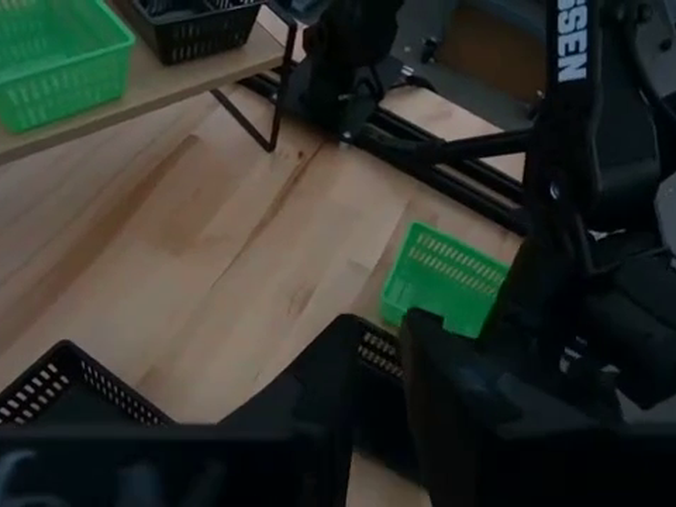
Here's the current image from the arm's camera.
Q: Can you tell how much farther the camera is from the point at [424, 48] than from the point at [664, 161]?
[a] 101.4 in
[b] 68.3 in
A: [b]
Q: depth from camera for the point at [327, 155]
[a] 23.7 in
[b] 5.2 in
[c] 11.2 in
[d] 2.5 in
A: [a]
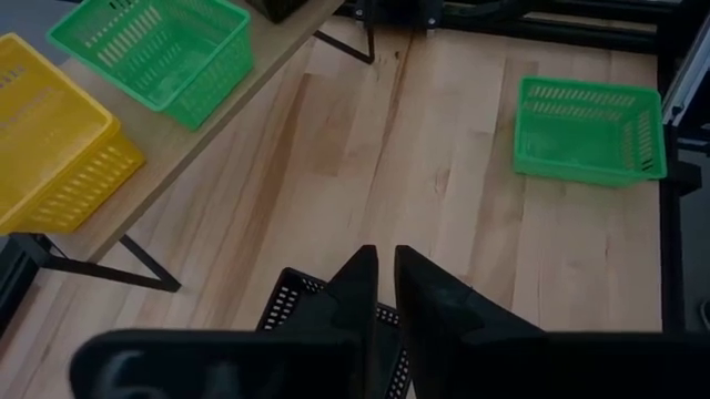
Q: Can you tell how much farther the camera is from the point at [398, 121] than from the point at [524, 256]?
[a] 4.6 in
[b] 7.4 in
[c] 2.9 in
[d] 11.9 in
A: [c]
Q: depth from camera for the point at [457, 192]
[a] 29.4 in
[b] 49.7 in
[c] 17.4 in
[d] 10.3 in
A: [c]
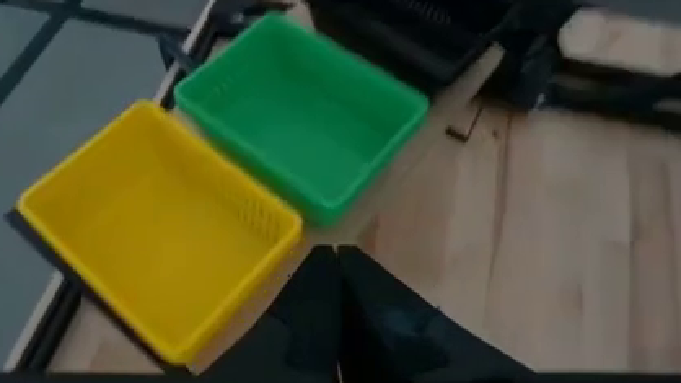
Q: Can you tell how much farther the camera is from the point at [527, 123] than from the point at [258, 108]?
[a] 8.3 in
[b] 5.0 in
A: [a]
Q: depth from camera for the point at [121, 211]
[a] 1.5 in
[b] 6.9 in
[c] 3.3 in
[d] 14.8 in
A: [d]
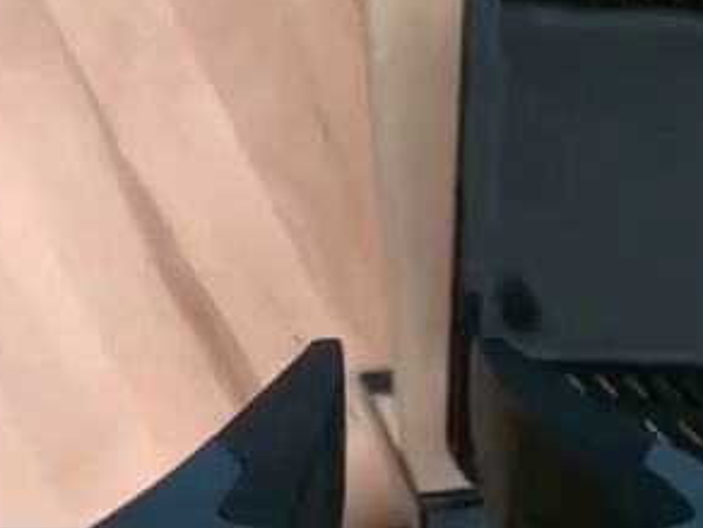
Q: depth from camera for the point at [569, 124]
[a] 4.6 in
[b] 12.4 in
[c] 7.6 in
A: [c]
